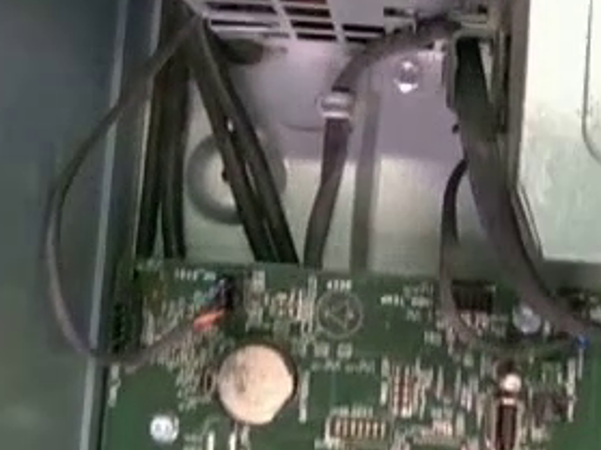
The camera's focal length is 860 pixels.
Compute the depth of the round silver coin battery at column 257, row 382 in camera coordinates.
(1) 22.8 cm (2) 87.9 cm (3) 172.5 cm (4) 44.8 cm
(1)
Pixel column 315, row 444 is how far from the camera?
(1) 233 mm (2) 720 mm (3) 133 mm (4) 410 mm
(1)
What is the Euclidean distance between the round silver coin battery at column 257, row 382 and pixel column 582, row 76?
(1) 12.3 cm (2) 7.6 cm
(1)
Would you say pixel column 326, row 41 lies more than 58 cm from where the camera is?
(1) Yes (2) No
(2)
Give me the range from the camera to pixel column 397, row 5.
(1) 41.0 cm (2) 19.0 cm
(2)
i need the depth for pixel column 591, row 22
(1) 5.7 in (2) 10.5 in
(1)
